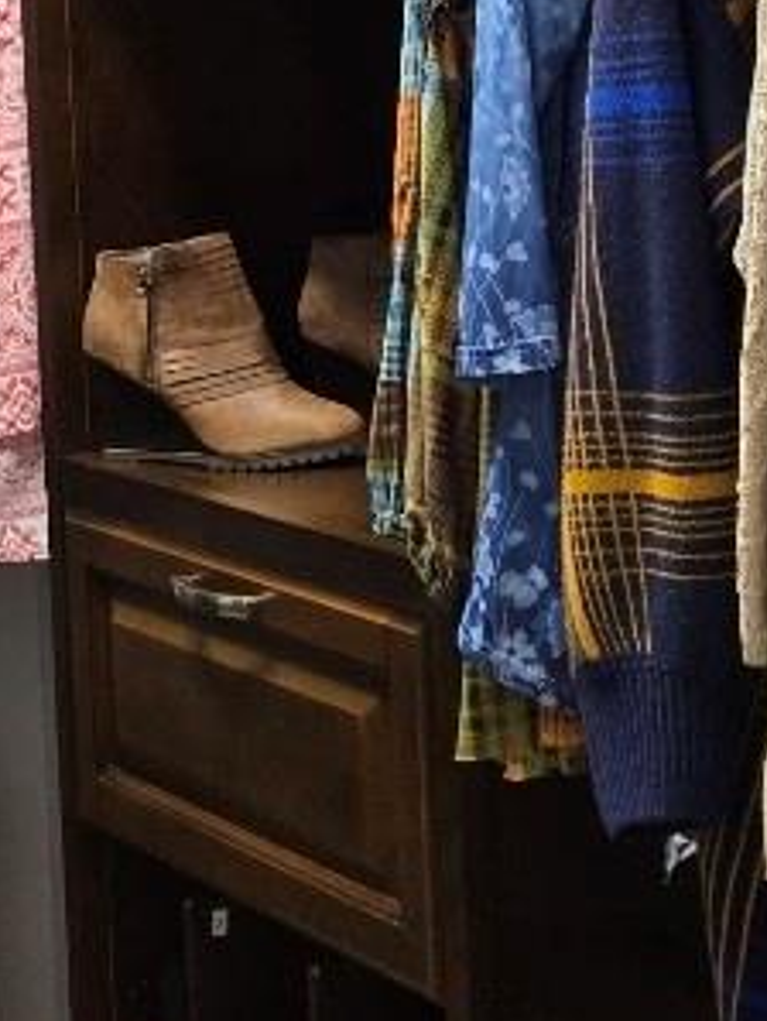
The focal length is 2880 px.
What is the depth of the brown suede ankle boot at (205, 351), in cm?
213.9
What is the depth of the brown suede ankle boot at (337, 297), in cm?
212.7
